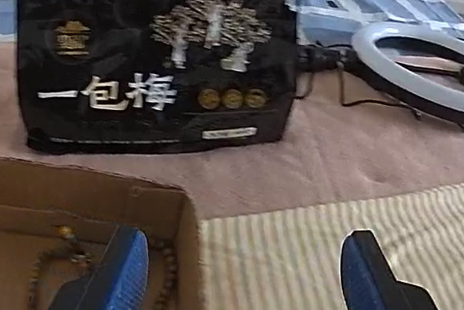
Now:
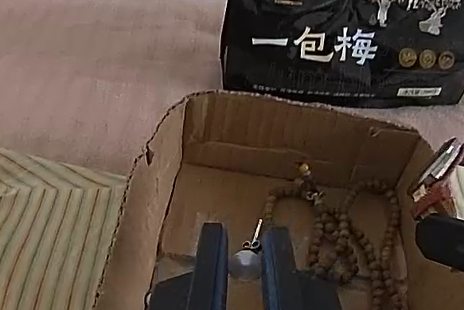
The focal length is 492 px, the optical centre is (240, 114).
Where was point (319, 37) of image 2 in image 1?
[110, 86]
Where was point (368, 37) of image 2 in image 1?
[165, 81]
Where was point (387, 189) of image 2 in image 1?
[164, 246]
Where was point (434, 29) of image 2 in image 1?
[240, 67]
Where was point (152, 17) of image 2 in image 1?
out of view
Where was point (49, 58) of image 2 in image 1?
out of view
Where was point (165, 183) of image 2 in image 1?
out of view
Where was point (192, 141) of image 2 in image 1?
out of view
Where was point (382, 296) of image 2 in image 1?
out of view
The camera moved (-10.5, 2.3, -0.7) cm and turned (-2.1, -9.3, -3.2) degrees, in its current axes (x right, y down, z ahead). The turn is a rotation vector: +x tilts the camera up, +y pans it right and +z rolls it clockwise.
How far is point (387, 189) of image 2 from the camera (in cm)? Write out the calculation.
In image 1: (164, 246)
Lens distortion: too large to triangulate
Estimated depth ≈ 33.3 cm
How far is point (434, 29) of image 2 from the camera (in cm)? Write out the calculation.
In image 1: (240, 67)
Lens distortion: too large to triangulate
Estimated depth ≈ 41.2 cm
